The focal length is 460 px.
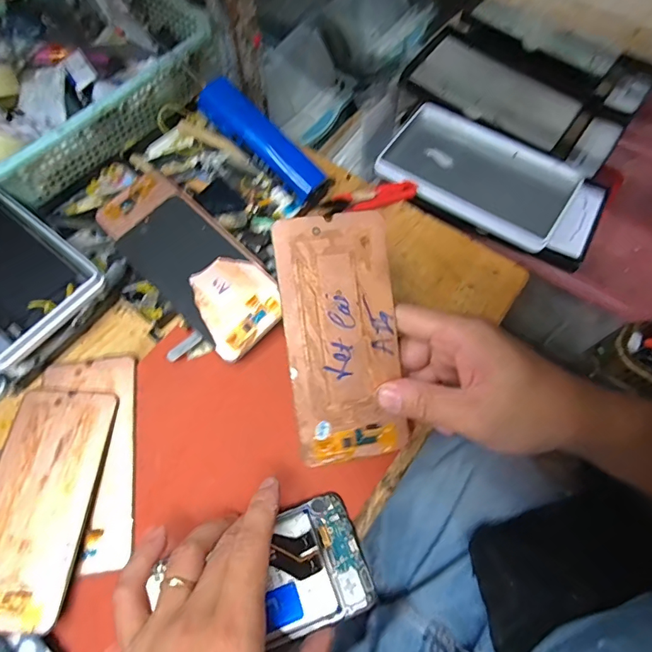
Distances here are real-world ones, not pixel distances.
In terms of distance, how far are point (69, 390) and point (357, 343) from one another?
0.226m

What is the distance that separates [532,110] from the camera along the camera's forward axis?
18.82 inches

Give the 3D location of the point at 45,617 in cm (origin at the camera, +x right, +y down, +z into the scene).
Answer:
(-17.0, 17.7, 27.8)

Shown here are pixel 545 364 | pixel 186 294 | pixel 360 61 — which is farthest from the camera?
pixel 360 61

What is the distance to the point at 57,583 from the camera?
0.937 feet

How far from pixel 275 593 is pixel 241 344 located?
16.9 centimetres

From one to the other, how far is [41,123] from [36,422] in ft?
0.851

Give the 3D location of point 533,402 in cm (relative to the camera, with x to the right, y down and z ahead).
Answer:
(11.1, 4.1, 24.6)

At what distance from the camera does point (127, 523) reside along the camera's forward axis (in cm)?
31.1

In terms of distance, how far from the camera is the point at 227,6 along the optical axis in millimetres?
342

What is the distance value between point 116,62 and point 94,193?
151 mm

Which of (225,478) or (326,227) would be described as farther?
(225,478)

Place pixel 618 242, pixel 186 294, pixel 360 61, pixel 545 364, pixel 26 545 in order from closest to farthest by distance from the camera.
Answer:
pixel 545 364, pixel 26 545, pixel 186 294, pixel 618 242, pixel 360 61

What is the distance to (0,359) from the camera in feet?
1.060

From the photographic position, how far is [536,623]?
35.7cm

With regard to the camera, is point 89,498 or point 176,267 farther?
point 176,267

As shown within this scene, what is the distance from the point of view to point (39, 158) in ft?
1.249

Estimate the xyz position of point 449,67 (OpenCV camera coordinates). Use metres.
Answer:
(0.136, -0.282, 0.501)

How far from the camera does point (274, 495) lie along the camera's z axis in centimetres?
27.4

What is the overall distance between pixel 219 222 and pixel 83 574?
27.3 centimetres

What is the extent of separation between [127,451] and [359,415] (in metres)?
0.174

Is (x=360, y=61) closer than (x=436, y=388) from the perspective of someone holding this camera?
No

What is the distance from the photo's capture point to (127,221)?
393 mm
